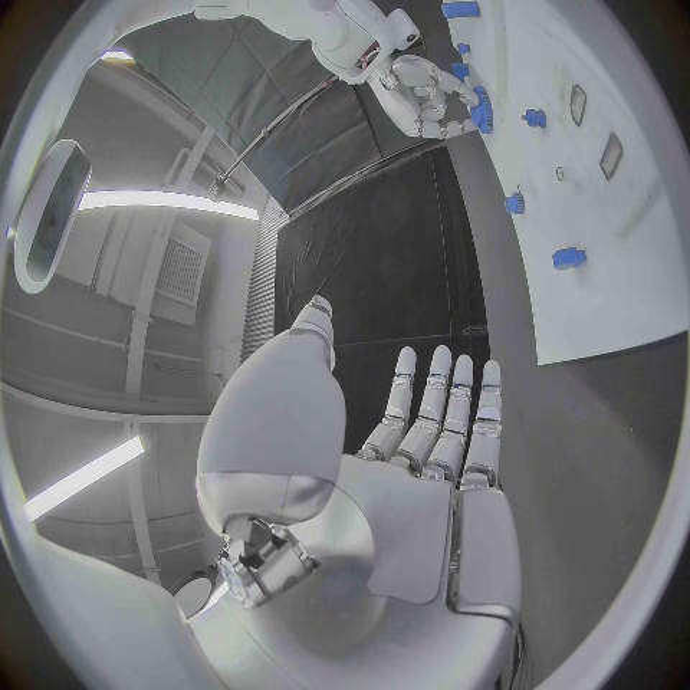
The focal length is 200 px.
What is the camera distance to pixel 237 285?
1768 millimetres

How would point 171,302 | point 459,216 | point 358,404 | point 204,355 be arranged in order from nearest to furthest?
1. point 459,216
2. point 358,404
3. point 171,302
4. point 204,355

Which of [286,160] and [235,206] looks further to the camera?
[235,206]

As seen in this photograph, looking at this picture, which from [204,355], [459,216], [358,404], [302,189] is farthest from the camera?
[204,355]

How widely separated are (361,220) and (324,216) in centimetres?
29.2

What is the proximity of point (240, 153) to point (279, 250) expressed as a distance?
0.630 metres

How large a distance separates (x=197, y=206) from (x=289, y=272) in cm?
89.7

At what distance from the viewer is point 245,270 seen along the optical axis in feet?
5.619

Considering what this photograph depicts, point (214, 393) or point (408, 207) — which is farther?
point (214, 393)

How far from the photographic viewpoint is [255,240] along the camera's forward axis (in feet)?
5.446

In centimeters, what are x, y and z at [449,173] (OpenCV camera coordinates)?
(48.3, -65.6, 71.8)

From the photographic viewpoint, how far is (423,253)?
78.8 centimetres

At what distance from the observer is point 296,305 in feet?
3.945

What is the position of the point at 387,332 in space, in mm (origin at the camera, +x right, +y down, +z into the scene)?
(181, -48, 870)

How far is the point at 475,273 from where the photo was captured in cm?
66.0

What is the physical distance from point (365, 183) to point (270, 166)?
65.3 cm

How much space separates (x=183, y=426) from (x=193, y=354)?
68.2 cm

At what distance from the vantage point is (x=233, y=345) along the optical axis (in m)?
1.749

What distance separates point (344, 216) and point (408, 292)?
54.9 cm

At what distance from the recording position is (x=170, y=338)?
1643mm

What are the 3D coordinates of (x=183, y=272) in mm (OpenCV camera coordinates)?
(-1809, -649, 1662)

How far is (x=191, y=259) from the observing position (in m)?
1.719

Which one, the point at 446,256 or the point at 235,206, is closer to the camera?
the point at 446,256
